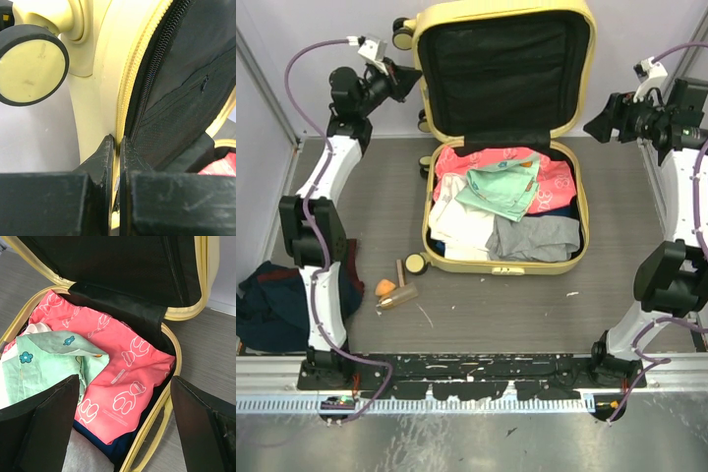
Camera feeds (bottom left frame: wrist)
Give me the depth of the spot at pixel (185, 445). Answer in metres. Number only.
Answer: 0.110
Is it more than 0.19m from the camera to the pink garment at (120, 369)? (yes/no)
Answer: yes
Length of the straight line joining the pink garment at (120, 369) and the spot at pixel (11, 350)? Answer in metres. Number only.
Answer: 0.277
